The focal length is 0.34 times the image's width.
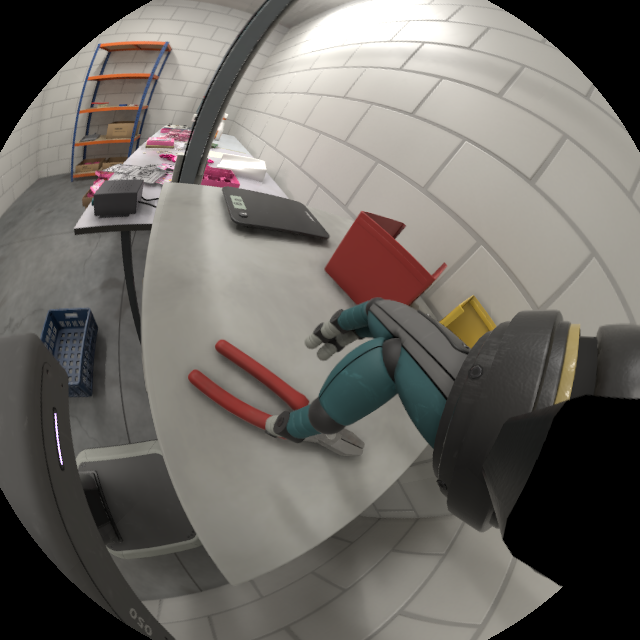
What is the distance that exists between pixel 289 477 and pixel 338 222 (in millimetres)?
622

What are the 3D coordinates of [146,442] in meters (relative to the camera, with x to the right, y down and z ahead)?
(-0.622, 0.439, 0.515)

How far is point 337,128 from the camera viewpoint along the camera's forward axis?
70.3cm

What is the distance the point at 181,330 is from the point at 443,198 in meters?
0.648

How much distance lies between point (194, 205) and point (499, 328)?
1.441 ft

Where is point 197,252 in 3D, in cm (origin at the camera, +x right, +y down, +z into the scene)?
(-16.5, -9.1, 25.1)

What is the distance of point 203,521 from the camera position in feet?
0.302

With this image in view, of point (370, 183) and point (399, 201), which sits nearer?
point (399, 201)

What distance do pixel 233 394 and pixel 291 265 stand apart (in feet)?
0.740

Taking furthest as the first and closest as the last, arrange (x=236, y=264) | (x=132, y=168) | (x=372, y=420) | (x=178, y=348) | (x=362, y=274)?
(x=132, y=168), (x=362, y=274), (x=236, y=264), (x=372, y=420), (x=178, y=348)

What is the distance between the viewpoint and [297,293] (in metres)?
0.301

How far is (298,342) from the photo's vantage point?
0.812 ft

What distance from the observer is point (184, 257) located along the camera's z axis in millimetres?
234

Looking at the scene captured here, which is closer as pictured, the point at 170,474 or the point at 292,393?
the point at 170,474

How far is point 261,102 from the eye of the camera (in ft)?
4.265

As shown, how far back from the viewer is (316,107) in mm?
779

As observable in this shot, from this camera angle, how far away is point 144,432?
2.116 ft

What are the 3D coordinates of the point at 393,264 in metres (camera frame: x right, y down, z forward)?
(0.105, -0.080, 0.293)

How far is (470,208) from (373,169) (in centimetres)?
37.4

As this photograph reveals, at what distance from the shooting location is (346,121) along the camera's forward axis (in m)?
0.660

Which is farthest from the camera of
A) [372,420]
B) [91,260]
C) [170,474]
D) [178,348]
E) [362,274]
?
[91,260]

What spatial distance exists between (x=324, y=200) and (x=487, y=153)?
2.135 ft

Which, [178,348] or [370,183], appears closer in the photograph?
[178,348]
